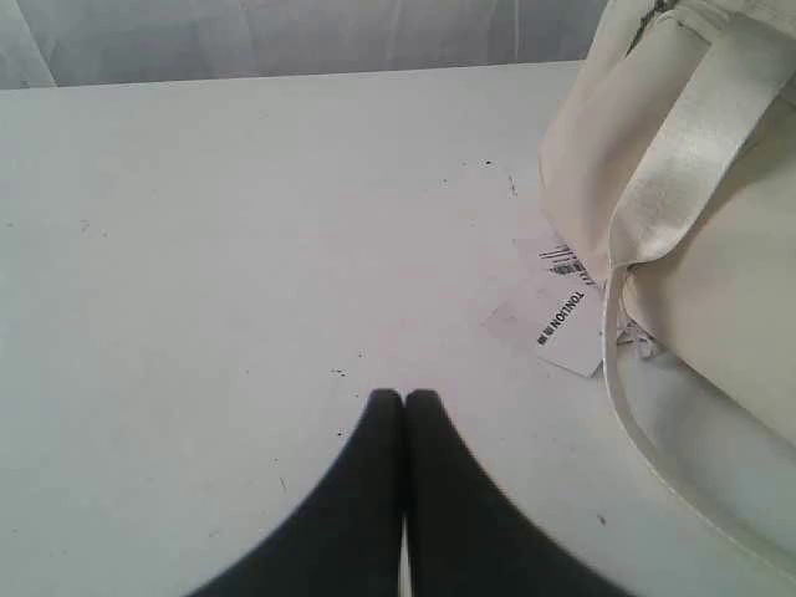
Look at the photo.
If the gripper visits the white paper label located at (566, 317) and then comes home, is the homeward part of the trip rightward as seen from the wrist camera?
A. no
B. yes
A
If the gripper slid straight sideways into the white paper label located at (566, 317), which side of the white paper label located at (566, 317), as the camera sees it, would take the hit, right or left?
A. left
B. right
A
